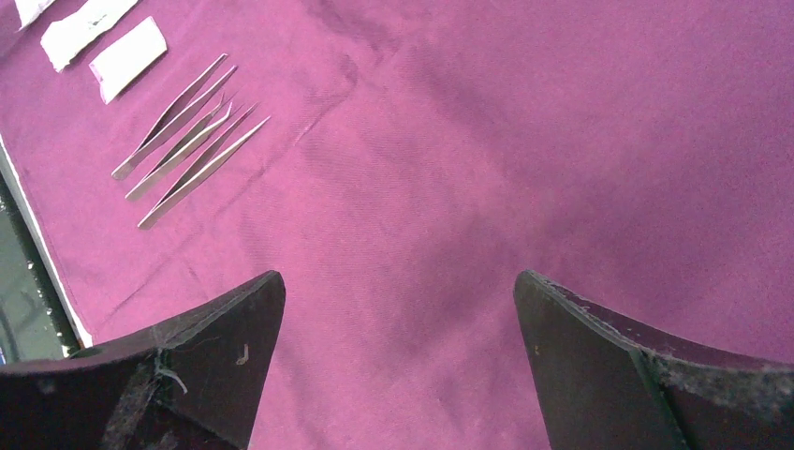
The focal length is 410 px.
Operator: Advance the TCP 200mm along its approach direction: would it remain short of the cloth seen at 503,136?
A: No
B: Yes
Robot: A
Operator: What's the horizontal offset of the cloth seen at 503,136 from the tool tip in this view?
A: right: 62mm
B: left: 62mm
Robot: A
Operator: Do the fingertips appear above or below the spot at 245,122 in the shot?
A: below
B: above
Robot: A
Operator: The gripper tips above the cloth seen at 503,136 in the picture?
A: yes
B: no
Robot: B
